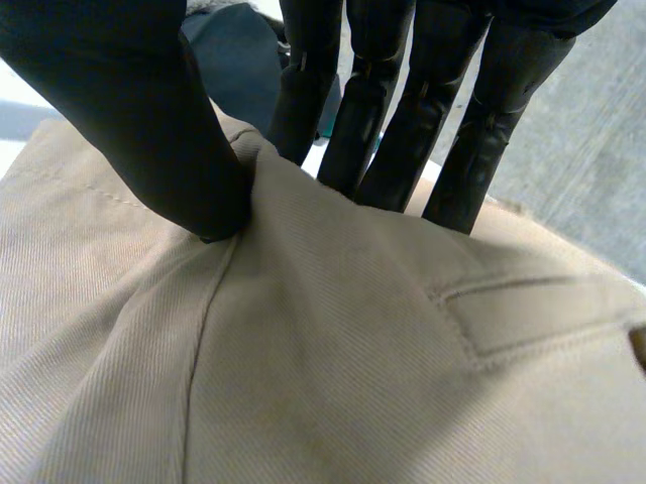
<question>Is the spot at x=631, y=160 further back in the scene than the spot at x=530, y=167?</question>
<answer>no</answer>
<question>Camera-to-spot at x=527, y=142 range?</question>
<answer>approximately 581 millimetres</answer>
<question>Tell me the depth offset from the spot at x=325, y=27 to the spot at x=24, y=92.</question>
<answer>approximately 212 millimetres</answer>
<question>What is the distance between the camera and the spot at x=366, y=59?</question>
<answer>approximately 126 millimetres</answer>
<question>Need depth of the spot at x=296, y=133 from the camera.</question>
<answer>approximately 138 millimetres</answer>
